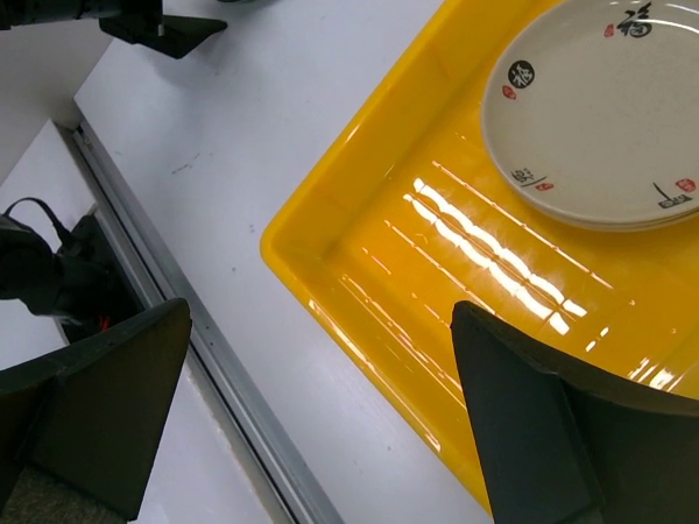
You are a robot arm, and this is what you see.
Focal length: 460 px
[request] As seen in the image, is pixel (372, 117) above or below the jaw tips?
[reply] above
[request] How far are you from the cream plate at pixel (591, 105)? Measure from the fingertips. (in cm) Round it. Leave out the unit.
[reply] 23
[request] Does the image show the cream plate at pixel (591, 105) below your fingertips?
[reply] no
